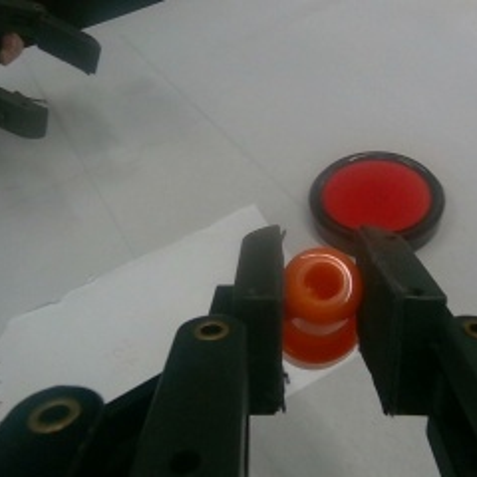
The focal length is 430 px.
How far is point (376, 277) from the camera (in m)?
0.085
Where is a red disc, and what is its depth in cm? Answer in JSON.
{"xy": [376, 197], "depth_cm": 22.4}
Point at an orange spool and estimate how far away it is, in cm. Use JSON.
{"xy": [320, 303], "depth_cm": 9.2}
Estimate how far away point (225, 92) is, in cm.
33.5
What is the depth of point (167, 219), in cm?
25.0
